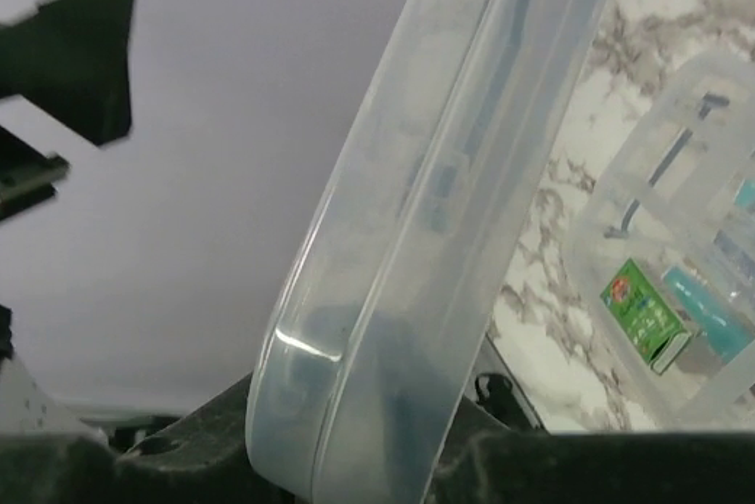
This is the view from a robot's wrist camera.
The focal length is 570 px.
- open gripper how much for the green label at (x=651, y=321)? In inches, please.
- About 1.2 inches, judging by the image.
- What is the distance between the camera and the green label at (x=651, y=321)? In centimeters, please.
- That's 32.1 centimeters.
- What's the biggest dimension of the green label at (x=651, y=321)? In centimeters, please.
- Somewhere around 6.0 centimeters.
